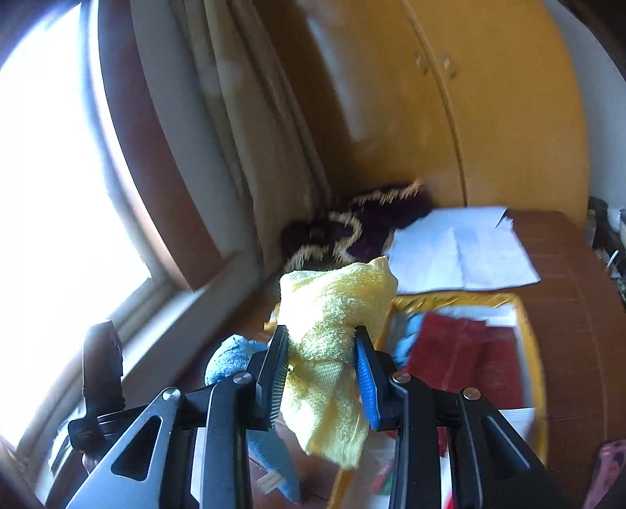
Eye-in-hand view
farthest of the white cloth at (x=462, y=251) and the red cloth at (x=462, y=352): the white cloth
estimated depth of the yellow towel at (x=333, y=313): 12.7 cm
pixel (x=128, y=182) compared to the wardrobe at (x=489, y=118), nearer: pixel (x=128, y=182)
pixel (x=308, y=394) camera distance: 11.0 cm
